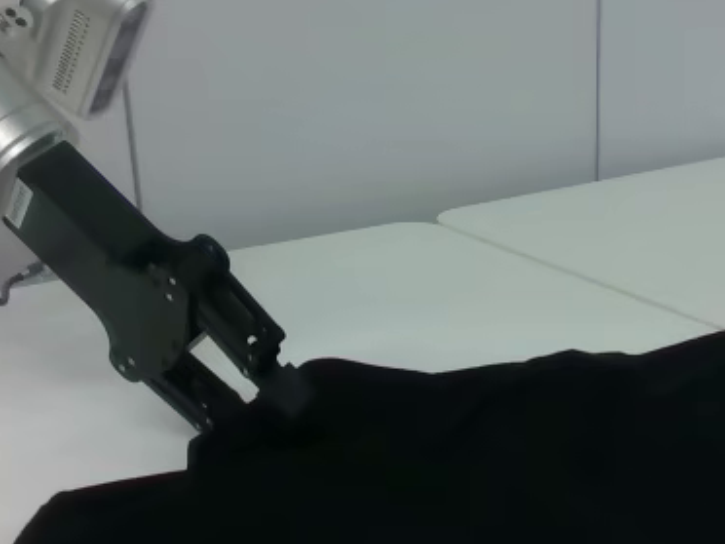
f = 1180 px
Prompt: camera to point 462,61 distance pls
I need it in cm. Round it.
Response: 91

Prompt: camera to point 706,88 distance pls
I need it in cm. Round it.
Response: 103

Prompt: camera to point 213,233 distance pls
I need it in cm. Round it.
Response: 86

